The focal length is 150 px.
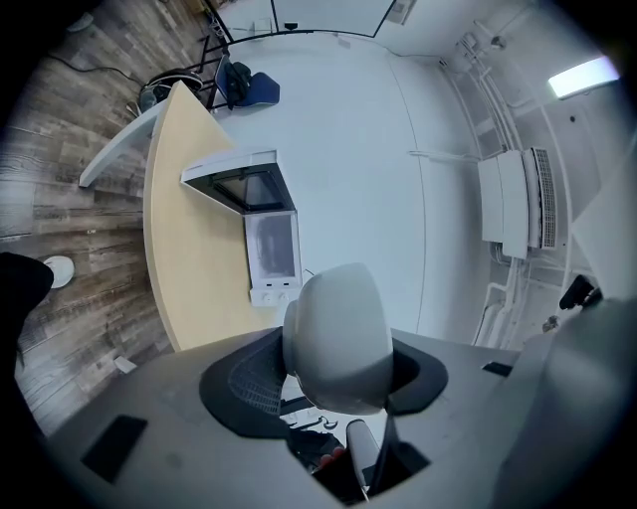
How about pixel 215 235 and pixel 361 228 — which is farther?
pixel 361 228

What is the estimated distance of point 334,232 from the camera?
1174mm

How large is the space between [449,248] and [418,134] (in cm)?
118.5

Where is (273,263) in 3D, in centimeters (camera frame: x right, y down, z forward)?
(-20.5, 4.5, 63.7)

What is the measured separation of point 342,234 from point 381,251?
0.368 metres

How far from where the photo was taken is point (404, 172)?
113.5 cm

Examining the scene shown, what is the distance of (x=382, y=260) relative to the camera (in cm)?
123.4

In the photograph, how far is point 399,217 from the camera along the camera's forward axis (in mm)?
1189

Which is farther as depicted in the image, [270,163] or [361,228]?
[361,228]

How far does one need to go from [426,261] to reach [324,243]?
0.997m

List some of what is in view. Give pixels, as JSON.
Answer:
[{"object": "white bowl", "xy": [338, 334]}]

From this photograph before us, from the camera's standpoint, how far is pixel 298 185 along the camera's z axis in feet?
3.627

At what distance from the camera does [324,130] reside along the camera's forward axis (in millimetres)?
1049

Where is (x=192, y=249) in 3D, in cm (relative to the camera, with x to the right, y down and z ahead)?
(-30.8, -1.1, 29.9)

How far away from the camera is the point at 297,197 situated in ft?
3.671

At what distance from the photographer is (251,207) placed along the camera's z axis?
20.90 inches

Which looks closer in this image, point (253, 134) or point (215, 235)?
point (215, 235)

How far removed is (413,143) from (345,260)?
1.298 m
